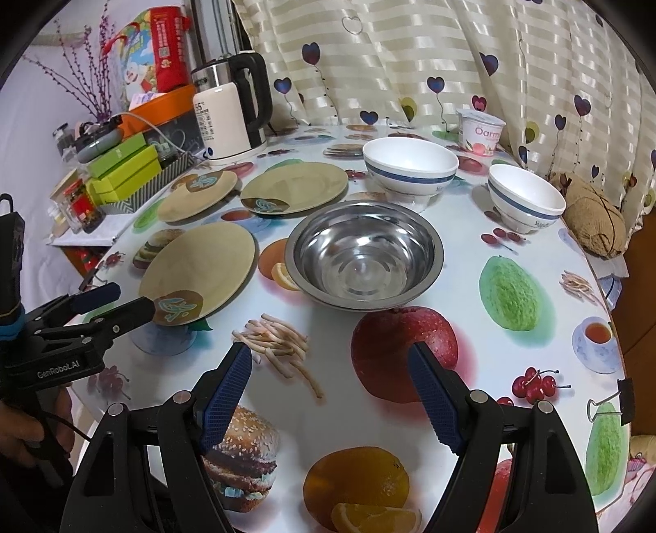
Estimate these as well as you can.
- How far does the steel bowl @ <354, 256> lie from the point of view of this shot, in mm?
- Approximately 238 mm.
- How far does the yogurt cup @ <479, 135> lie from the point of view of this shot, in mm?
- Approximately 387 mm.
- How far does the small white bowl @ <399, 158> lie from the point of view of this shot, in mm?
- Approximately 286 mm.
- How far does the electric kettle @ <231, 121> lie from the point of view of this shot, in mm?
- Approximately 416 mm.
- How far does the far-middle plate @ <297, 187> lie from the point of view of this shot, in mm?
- Approximately 339 mm.
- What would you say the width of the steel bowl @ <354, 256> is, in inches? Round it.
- Approximately 5 in.
